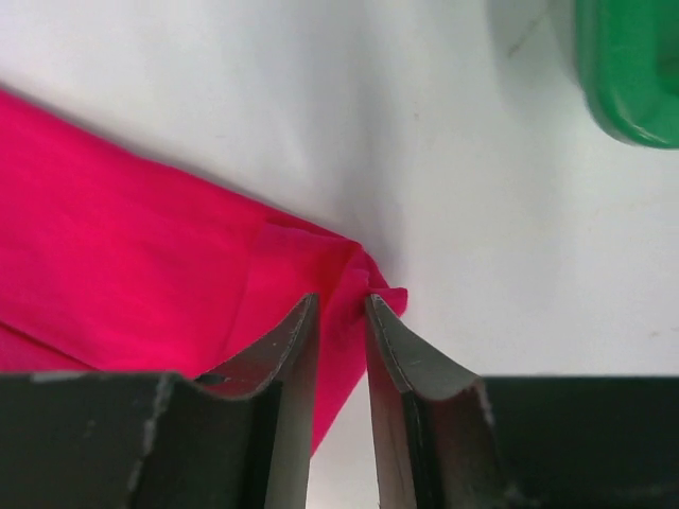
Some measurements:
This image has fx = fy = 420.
How much farther off is the surface at [390, 362] than the surface at [76, 375]? Use cm.
=> Around 5.2 centimeters, I think.
Tell me how far into the scene the surface at [420, 317] sits, measured from the camera. Use cm.
=> 18.9 centimeters.
Not the pixel distance, the real one: how far is the surface at [494, 264] from the surface at [390, 362]? Use cm.
=> Approximately 10.4 centimeters.
Estimate the distance from the camera to the surface at [405, 106]. Use cm.
=> I'd say 16.1 centimeters.
From where this photo was taken, how far away is the surface at [102, 368]? Use cm.
=> 23.0 centimeters.
Would you say the surface at [494, 264] sits under 40 centimeters away from the camera? Yes or no?
=> Yes.
Please report the distance between the lens and the surface at [299, 237]. Use cm.
=> That's 17.8 centimeters.
